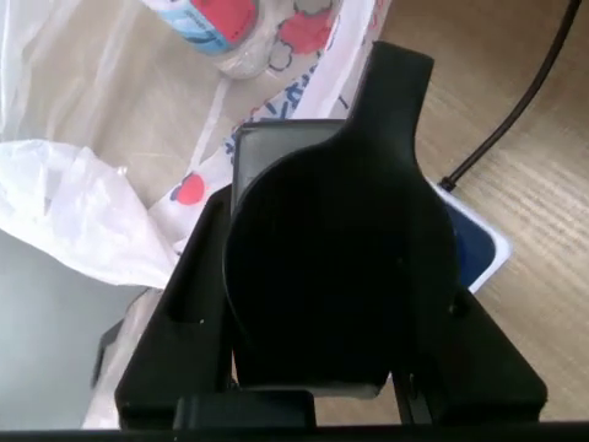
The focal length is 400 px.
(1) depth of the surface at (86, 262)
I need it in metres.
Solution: Depth: 0.249 metres.
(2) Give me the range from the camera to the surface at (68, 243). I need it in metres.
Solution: The camera is 0.256 metres from the surface at (68, 243).
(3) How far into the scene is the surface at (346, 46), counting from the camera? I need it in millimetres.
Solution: Roughly 245 millimetres.
